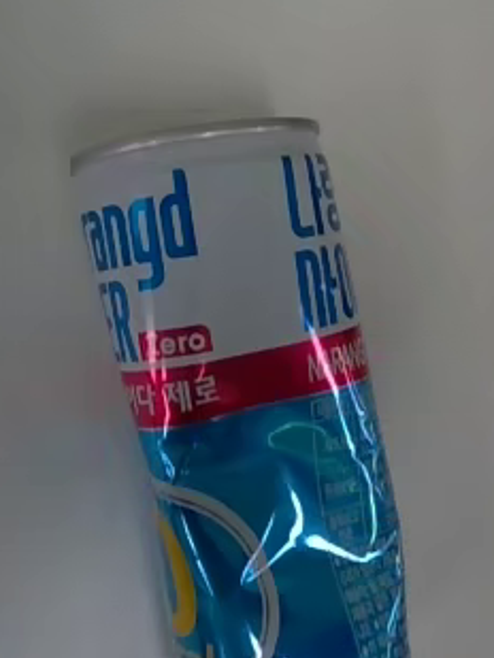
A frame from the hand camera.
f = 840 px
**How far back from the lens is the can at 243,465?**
~15.8 centimeters

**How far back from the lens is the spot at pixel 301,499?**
~16.1 centimeters

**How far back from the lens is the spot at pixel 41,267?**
~19.4 centimeters

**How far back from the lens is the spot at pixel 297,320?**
~15.9 centimeters

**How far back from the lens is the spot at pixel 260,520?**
~15.9 centimeters

